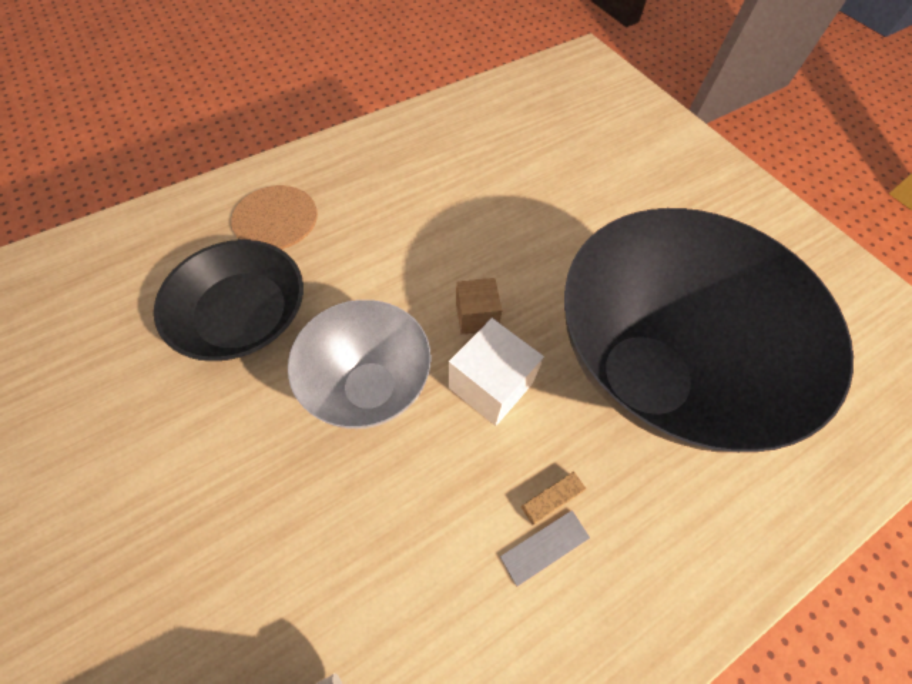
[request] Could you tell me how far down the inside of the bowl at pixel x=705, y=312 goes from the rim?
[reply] 11 centimeters
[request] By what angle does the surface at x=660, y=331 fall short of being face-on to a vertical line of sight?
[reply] 51°
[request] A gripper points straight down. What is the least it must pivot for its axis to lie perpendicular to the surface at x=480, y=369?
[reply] 0°
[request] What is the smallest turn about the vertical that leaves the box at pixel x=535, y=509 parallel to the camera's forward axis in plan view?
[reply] 56°
